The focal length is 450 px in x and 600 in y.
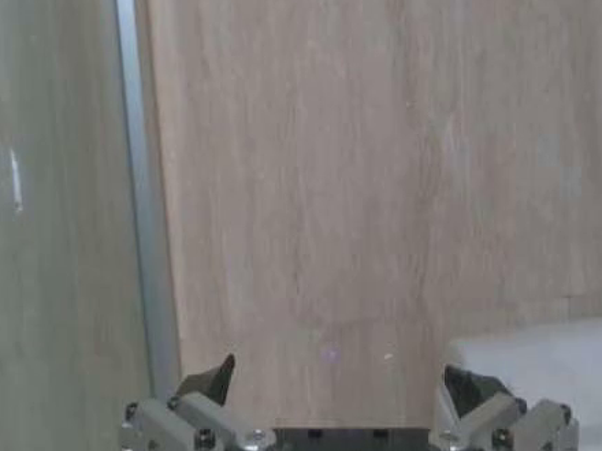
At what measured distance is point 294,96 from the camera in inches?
27.44

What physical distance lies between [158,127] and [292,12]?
0.24 metres

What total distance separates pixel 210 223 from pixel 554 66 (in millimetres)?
559

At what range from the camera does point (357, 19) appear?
2.272ft

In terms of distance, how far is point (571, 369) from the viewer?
443 mm

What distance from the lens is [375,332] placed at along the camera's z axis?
2.197ft

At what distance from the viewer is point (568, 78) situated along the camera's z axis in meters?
0.66

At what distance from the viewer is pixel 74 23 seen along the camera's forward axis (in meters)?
0.64

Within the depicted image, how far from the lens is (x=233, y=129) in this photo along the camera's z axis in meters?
0.70

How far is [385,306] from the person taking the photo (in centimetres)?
67.0

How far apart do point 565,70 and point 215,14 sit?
1.784 feet

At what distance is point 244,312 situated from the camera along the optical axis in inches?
27.18

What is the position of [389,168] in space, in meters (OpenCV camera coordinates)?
(0.135, -0.065, 0.679)

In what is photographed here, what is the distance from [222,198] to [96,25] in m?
0.25

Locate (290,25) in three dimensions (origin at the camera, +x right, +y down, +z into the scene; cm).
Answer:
(-1.5, -23.4, 70.3)

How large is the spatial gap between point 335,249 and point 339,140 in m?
0.13

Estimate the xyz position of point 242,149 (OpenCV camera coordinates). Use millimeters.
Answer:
(-89, -88, 701)

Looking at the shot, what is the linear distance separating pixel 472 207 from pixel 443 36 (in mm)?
202
